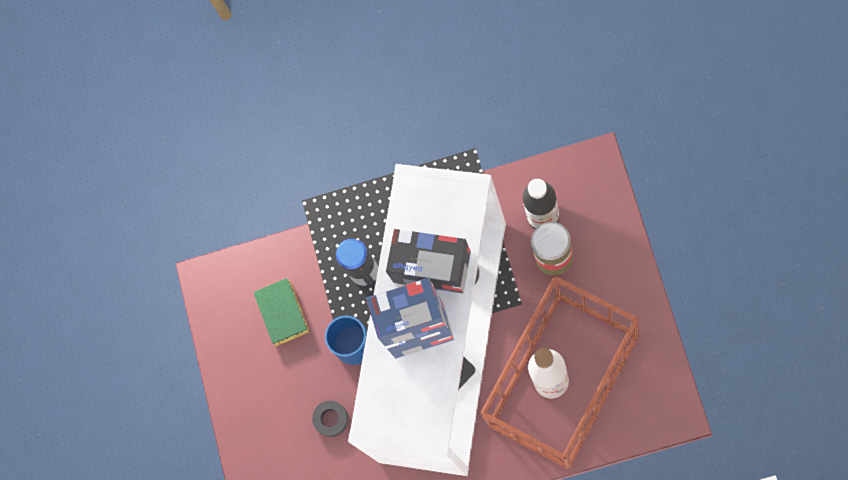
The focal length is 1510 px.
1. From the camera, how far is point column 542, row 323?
Somewhere near 2.61 metres.
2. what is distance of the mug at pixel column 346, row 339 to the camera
It's 2.66 metres away.
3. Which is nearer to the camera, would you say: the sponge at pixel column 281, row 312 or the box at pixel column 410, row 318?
The box.
